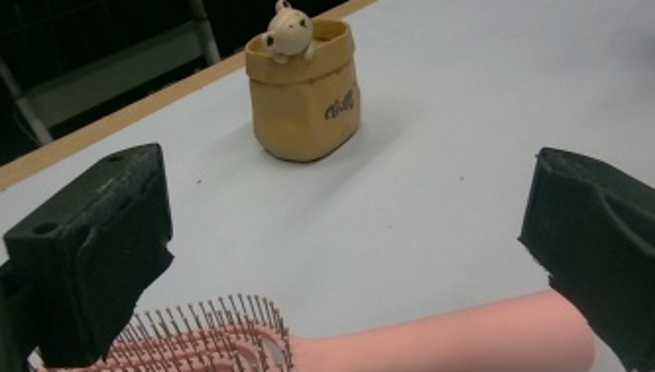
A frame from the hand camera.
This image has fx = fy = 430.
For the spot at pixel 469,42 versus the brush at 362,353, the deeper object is the spot at pixel 469,42.
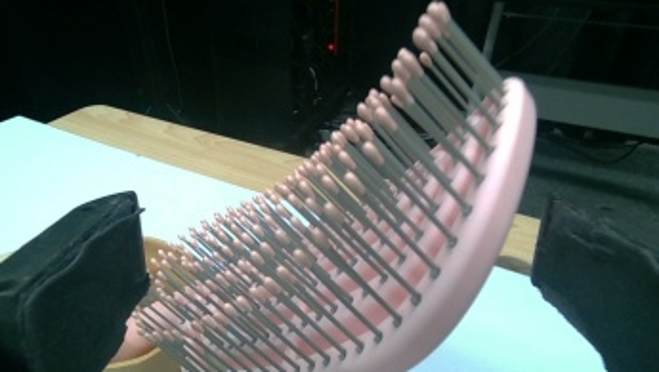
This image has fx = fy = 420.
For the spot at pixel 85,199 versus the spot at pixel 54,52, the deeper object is the spot at pixel 54,52.
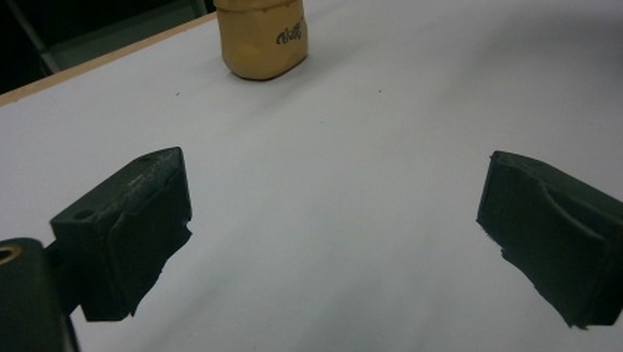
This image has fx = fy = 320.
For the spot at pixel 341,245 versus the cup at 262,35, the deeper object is the cup at 262,35.
